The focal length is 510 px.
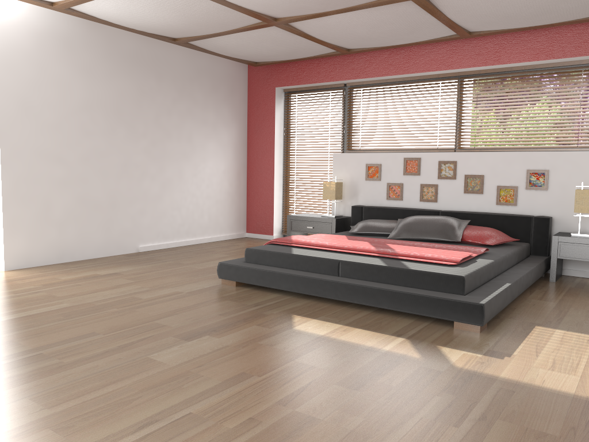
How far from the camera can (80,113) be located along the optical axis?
5.20m

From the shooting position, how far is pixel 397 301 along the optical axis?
11.0ft

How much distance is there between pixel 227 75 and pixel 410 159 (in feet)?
9.14

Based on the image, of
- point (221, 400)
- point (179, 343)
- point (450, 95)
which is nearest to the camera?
point (221, 400)

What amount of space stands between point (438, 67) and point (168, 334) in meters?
4.28

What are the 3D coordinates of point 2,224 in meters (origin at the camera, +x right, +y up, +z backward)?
(-2.67, -0.03, -4.65)

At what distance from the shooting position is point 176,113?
245 inches

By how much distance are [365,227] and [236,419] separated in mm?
3547

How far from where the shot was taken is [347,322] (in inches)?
129

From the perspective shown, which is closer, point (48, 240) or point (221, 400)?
point (221, 400)

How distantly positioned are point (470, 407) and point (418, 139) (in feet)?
14.3

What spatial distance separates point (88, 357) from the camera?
259 cm

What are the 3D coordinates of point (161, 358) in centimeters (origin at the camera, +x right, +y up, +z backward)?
(-67, -70, -258)

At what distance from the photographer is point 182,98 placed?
628cm

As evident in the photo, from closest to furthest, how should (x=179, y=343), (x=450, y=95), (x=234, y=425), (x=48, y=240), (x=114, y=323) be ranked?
(x=234, y=425)
(x=179, y=343)
(x=114, y=323)
(x=48, y=240)
(x=450, y=95)

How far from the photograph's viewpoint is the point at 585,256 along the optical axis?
4.49 metres

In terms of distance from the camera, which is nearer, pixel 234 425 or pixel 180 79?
pixel 234 425

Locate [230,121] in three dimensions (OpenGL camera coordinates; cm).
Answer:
(-87, 137, -702)

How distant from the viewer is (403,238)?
16.4 feet

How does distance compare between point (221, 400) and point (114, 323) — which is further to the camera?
point (114, 323)

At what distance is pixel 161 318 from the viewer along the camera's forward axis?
3.28 metres

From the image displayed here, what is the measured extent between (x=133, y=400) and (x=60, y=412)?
0.27m

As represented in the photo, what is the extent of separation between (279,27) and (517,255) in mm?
3097
